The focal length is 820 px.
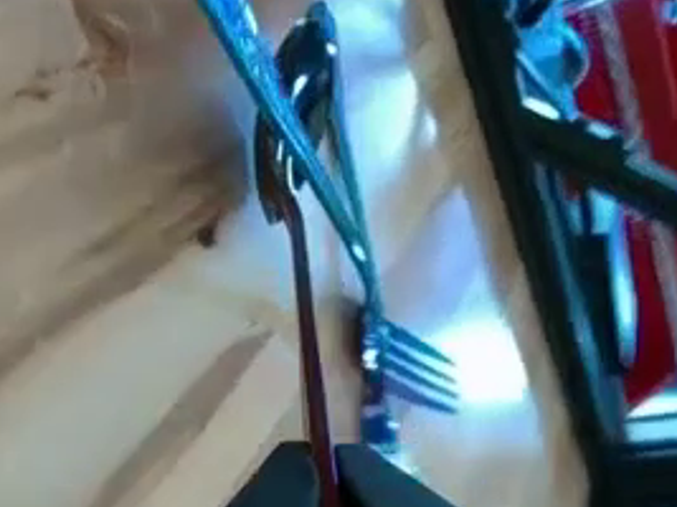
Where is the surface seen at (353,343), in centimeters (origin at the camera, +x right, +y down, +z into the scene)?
(0.4, 2.8, 25.0)

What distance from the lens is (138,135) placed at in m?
0.163

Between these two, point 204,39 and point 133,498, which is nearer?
point 133,498

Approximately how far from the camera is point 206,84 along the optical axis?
0.192 m

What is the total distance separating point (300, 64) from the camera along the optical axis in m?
0.223

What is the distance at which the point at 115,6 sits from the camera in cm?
16.6

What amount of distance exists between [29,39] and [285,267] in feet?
0.286

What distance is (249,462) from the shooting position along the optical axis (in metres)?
0.172

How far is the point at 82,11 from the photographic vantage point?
0.156 metres

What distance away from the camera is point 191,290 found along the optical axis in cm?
16.7

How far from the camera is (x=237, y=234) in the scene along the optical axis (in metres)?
0.188

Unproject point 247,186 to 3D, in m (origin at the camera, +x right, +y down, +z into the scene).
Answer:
(-0.022, -0.016, 0.198)

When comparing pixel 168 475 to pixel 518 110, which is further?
pixel 518 110

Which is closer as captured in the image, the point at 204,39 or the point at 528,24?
the point at 204,39

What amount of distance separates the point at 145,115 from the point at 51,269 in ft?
0.153

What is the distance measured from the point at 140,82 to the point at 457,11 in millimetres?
297

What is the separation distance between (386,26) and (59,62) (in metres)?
0.214
